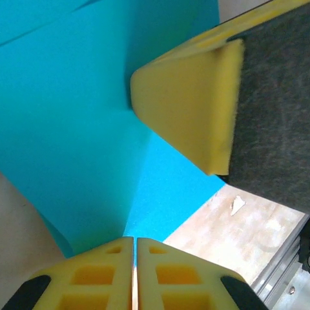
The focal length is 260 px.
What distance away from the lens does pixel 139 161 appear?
3.75 inches

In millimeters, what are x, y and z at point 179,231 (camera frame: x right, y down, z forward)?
(12, 38, 127)

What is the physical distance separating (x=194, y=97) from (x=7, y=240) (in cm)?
6.6

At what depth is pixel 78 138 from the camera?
3.02 inches

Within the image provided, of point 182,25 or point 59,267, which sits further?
point 182,25

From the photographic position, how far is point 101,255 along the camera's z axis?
0.245 ft

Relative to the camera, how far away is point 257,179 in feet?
0.216

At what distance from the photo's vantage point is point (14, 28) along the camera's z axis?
5.9 centimetres

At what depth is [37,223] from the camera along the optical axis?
0.247ft

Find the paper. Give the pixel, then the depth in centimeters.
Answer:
[60, 116], 7.1 centimeters

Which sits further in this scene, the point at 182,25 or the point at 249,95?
the point at 182,25

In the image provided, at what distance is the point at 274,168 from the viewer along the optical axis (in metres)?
0.064

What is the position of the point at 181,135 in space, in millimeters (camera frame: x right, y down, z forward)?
(7, -5, 72)

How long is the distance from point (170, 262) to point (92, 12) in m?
0.074

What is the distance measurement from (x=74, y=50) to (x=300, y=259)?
0.332 meters

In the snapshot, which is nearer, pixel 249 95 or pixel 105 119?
pixel 249 95

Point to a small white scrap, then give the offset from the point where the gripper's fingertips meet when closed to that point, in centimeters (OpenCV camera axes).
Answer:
(237, 205), offset (5.9, -0.3, 7.0)

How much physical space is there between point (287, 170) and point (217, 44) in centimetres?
3.4

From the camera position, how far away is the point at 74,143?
0.250 ft
